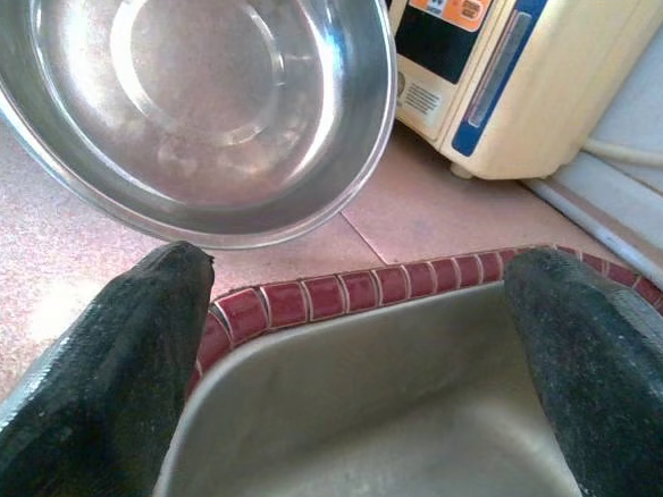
Input: How far would I have to move to get from point 257,346 to the bowl at 195,95 in a straight line, in cm? Answer absent if you can't see it.
Output: 11.2 cm.
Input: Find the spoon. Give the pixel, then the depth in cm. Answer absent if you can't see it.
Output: absent
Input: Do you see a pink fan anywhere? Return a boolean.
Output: False
